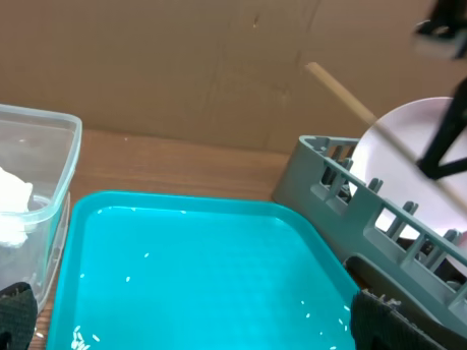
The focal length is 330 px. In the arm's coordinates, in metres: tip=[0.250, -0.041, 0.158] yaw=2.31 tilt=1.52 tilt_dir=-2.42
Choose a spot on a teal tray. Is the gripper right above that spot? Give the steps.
Teal tray: at (207, 283)
Where the gripper would land: below the image
Error right in the image ≈ 0.052 m
Error up in the image ≈ 0.172 m
Image right, in the arm's axes = (cos(yaw), sin(yaw)) = (cos(2.31), sin(2.31)) = (-0.674, 0.739)
Image up, in the arm's axes = (-sin(yaw), cos(yaw)) = (-0.739, -0.674)
Move = error right × image right + error up × image up = 0.052 × (-0.674, 0.739) + 0.172 × (-0.739, -0.674) = (-0.162, -0.078) m
Target = tip + move = (0.250, -0.041) + (-0.162, -0.078) = (0.088, -0.119) m
Distance to move = √((-0.162)² + (-0.078)²) = 0.180 m
Lined up (within 0.02 m)? 0.180 ≥ 0.02, so no
